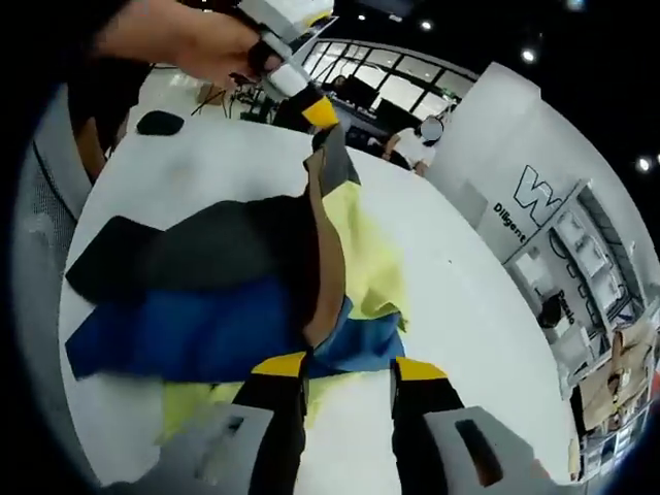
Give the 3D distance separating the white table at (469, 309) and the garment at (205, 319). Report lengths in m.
0.386
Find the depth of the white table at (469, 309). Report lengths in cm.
33.5
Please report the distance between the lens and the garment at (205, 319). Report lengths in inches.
4.4
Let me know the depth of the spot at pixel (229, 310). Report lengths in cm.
12.5
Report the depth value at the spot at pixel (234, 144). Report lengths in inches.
12.1
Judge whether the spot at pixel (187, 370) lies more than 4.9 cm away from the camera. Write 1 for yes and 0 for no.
1
